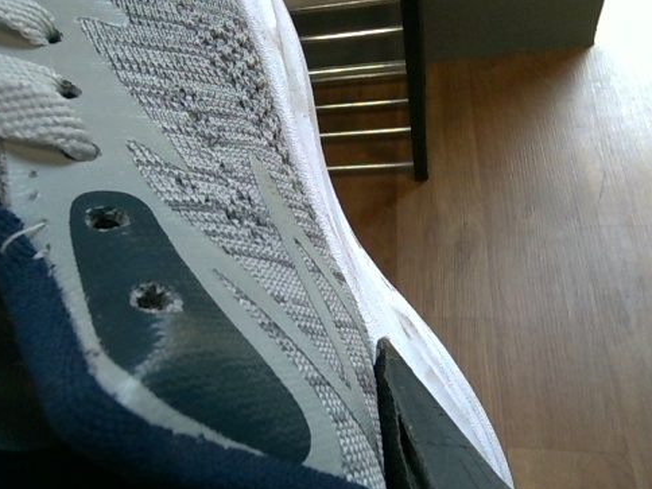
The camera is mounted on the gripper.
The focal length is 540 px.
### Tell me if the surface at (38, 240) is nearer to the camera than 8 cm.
Yes

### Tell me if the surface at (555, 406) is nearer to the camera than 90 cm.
Yes

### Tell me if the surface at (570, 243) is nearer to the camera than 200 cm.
Yes

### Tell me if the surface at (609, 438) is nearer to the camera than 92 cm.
Yes

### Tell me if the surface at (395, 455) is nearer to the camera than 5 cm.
No

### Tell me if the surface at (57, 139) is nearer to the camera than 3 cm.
No

